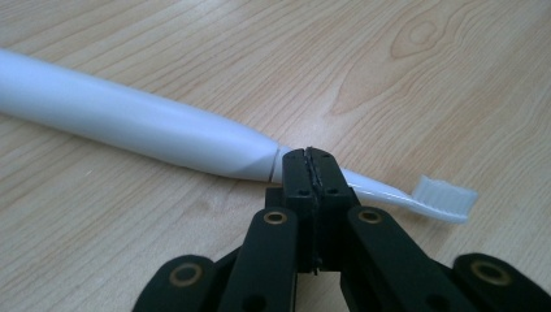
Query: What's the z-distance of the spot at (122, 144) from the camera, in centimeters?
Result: about 11.5 cm
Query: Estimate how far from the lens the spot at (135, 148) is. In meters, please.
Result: about 0.115 m
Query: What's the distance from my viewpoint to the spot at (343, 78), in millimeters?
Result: about 153 mm
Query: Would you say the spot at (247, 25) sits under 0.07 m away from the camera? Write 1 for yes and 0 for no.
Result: 0
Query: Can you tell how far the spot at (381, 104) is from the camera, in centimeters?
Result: about 14.9 cm
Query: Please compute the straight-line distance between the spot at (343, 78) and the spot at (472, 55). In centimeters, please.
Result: about 8.7 cm
